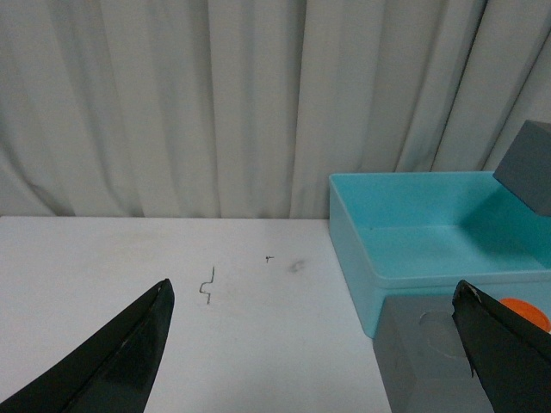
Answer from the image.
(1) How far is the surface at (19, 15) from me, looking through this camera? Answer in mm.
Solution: 411
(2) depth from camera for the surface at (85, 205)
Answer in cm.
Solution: 59.3
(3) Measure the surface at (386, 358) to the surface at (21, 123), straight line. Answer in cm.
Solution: 58.3
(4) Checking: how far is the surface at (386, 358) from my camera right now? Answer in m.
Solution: 0.341
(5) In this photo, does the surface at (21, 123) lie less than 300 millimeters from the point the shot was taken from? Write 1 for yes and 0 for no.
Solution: 0
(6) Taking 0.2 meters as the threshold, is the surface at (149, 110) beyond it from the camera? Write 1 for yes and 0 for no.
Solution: 1
